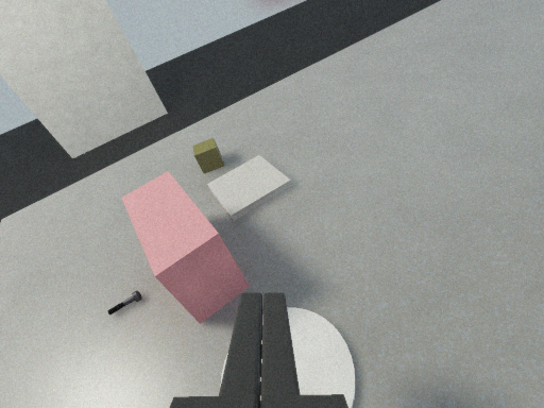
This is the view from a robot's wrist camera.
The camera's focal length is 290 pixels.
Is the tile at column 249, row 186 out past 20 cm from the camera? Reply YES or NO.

YES.

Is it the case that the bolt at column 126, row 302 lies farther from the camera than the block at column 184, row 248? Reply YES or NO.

YES.

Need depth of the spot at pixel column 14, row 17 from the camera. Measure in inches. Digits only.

71

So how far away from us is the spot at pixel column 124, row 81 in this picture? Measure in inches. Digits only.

89

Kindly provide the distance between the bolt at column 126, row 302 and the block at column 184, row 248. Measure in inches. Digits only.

4

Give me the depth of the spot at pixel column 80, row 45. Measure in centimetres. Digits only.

202

